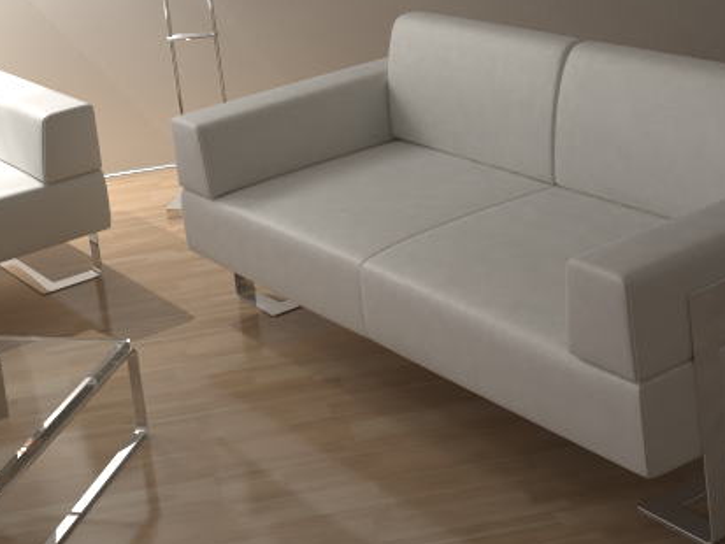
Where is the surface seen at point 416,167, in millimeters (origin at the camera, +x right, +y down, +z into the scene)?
(146, -276, 4183)

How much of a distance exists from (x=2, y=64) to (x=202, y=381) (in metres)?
2.03

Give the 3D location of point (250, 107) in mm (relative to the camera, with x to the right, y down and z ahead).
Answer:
(-307, -442, 4255)

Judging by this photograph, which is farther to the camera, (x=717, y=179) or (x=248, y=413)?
(x=248, y=413)

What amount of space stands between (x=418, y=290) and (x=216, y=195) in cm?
92

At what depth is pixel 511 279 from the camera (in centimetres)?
341

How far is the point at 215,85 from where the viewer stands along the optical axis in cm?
574

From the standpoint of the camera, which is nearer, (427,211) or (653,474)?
(653,474)

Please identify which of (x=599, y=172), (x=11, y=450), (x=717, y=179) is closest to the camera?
(x=11, y=450)

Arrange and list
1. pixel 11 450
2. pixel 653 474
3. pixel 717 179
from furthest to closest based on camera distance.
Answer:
pixel 717 179 → pixel 11 450 → pixel 653 474

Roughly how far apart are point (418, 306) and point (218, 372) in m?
0.81

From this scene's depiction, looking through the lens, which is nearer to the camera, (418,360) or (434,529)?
(434,529)

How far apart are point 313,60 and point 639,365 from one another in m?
3.05

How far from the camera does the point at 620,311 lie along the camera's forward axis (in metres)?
2.92

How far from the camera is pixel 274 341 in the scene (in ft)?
13.9

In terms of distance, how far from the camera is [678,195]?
3.59 meters

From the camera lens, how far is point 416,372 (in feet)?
13.1

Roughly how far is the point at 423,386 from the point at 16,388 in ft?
3.25

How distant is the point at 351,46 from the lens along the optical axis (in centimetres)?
578

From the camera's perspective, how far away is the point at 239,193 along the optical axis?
13.8ft

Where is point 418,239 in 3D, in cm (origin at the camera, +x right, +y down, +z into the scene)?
(13, -8, 370)

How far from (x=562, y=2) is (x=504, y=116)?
6.44 ft

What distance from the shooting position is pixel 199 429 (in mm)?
3824
